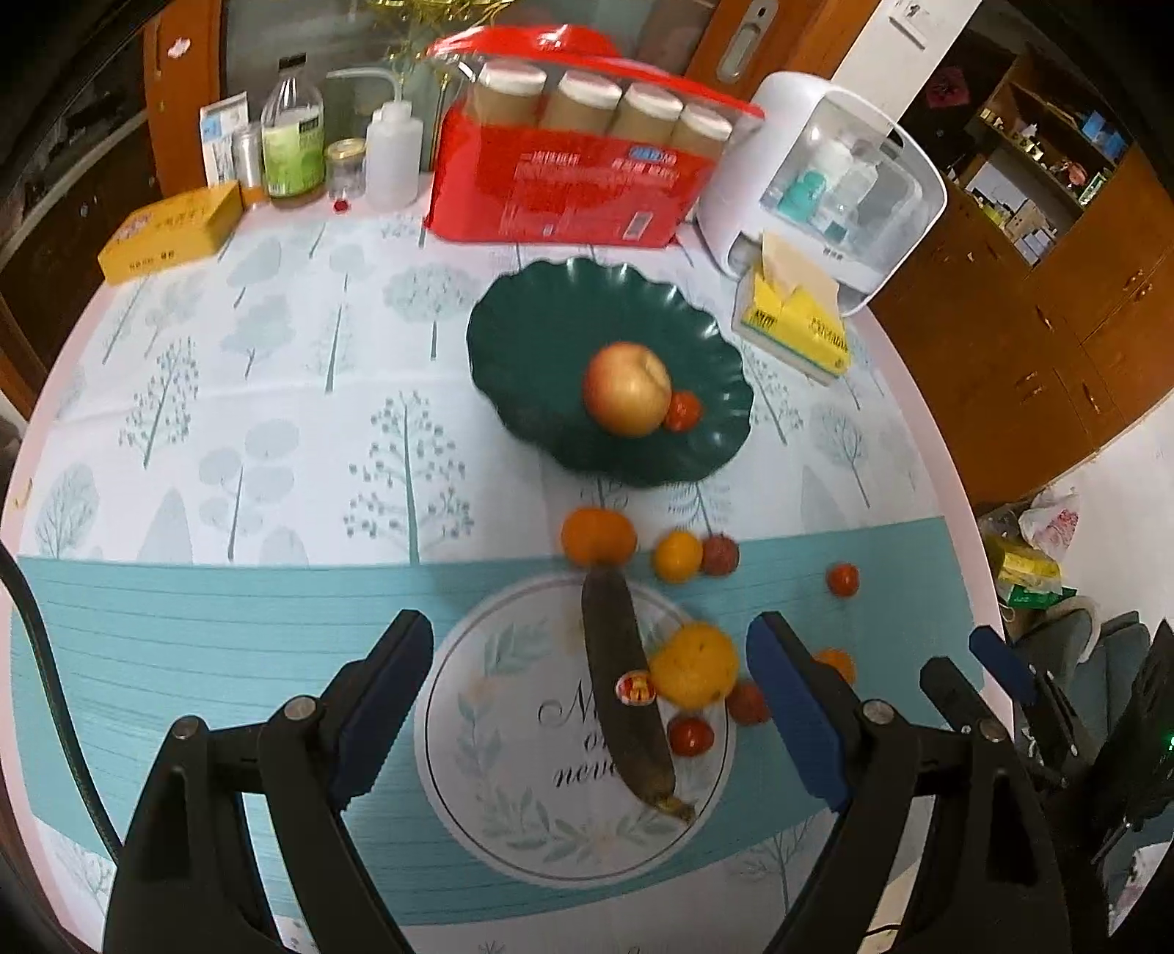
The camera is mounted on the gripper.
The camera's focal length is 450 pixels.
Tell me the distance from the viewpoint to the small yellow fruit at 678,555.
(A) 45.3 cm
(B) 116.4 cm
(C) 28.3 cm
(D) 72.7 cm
C
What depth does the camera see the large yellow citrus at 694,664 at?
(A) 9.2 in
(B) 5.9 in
A
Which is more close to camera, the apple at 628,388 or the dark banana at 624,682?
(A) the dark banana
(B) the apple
A
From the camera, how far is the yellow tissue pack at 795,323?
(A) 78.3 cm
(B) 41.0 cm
B
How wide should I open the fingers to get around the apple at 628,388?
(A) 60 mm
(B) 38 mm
A
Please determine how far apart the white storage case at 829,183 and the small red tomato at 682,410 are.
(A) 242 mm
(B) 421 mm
B
